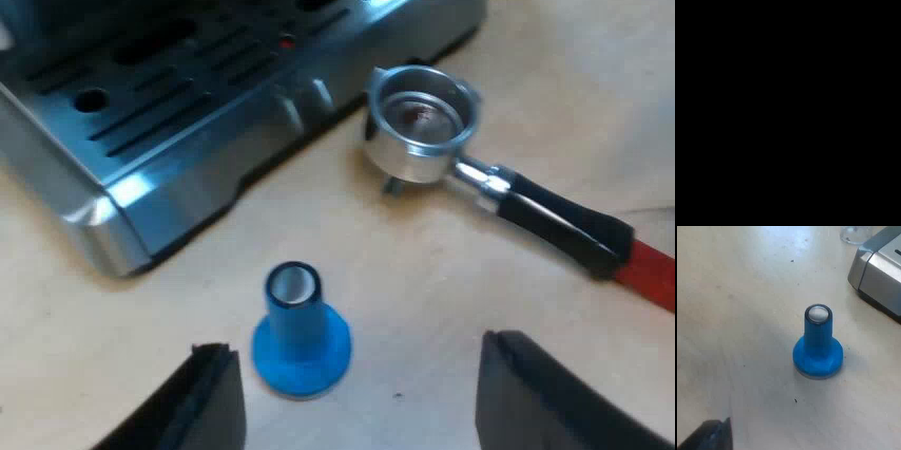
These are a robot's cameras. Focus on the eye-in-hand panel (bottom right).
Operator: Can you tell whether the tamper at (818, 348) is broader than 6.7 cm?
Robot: No.
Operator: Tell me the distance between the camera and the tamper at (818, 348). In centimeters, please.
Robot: 36.7 cm.
